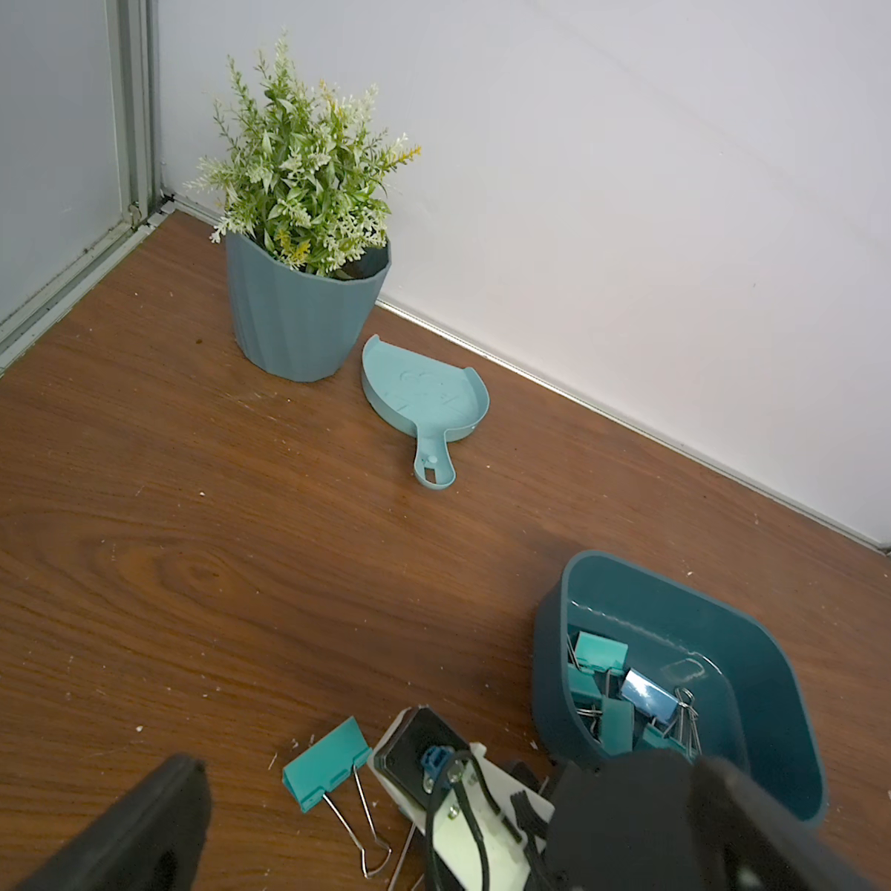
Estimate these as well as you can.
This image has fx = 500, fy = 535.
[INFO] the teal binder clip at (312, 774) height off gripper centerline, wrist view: 20 cm down
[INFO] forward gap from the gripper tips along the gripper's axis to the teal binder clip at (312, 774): 13 cm
